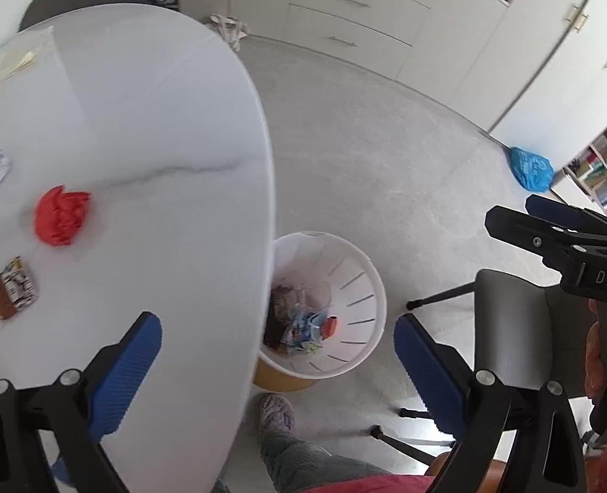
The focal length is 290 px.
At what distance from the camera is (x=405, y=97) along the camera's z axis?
1.66 m

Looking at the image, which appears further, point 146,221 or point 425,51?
point 425,51

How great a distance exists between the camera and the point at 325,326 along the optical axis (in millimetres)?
625

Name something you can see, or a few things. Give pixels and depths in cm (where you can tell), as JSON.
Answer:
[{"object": "dark chair", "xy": [511, 309], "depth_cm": 67.2}, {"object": "brown snack wrapper", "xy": [12, 294]}, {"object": "white slotted trash bin", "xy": [354, 272], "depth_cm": 55.9}, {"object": "white table", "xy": [141, 122], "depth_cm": 27.5}, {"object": "red crumpled ball", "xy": [61, 214], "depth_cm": 18.6}, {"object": "blue bag", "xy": [530, 166]}]

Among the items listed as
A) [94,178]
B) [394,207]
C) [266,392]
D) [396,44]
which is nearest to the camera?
[94,178]

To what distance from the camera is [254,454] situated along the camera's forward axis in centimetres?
78.1

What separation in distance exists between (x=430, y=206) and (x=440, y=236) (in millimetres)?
164

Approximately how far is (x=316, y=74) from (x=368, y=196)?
0.90m

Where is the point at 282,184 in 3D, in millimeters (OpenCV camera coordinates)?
(-85, -259, 1194)

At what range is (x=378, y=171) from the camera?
4.392ft

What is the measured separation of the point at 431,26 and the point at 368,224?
1286 millimetres

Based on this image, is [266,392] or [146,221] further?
[266,392]

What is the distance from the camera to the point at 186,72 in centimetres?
32.0

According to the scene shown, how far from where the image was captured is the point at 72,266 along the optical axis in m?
0.20

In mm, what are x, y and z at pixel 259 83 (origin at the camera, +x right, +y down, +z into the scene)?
(-231, -923, 1428)

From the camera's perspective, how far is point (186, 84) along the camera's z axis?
1.020 ft

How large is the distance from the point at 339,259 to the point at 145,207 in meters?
0.39

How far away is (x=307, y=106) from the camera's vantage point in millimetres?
1418
